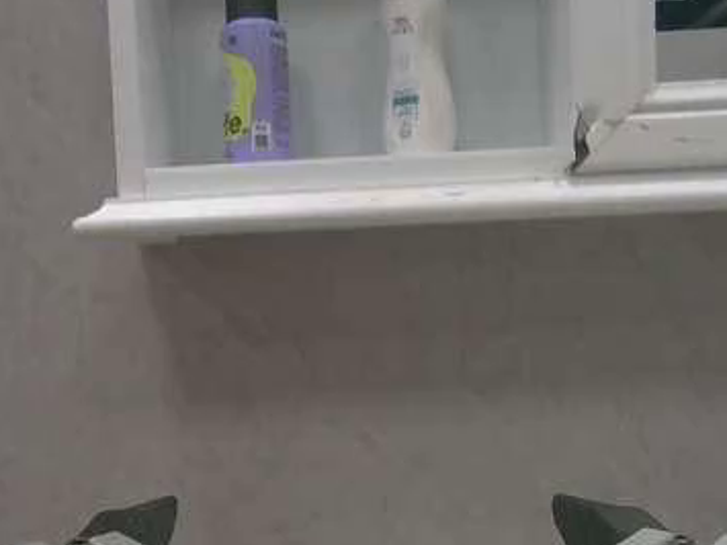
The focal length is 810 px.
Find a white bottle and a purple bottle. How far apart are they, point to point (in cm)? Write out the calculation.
White bottle: at (416, 44), depth ~ 50.8 cm
Purple bottle: at (250, 68), depth ~ 50.7 cm
Difference in the image plane ~ 10.6 cm
Depth difference = 50.8 - 50.7 = 0.1 cm
Distance = sqrt(difference in the image plane**2 + depth difference**2) = sqrt(10.6**2 + 0.1**2) = 10.6 cm
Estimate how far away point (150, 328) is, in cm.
60.3
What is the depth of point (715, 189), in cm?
45.1
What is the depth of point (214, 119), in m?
0.591
